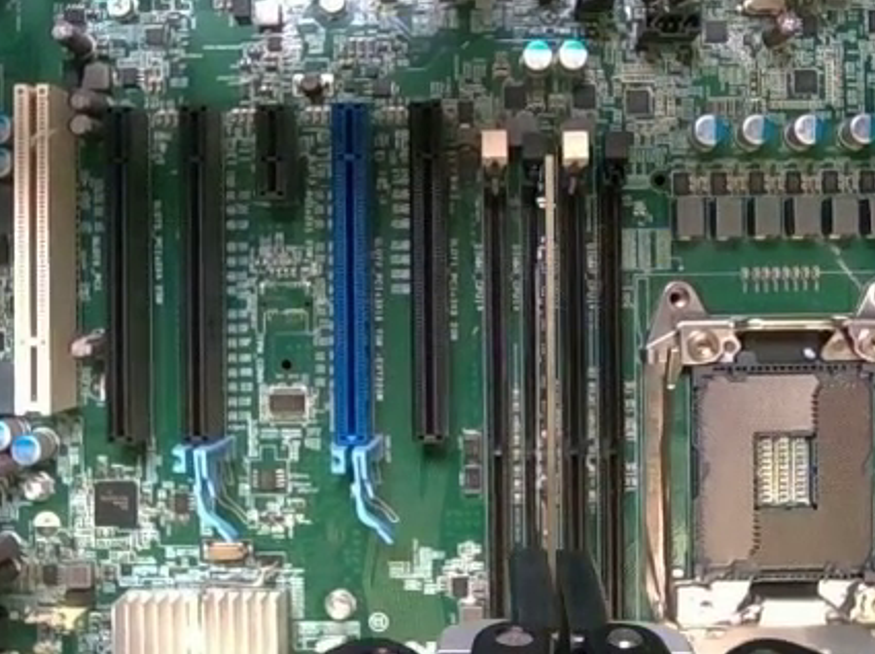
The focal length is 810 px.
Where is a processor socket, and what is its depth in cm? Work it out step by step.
Location: (779, 461)
Edge pixels: (785, 367), (785, 578)
Size in pixels = 578 − 367 = 211 px
Physical size ≈ 5.7 cm
Distance from the camera = focal length × physical size ÷ size in pixels = 810 × 5.7 ÷ 211 = 21.9 cm
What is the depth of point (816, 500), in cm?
21.9
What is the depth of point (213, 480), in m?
0.214
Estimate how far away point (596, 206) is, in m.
0.221
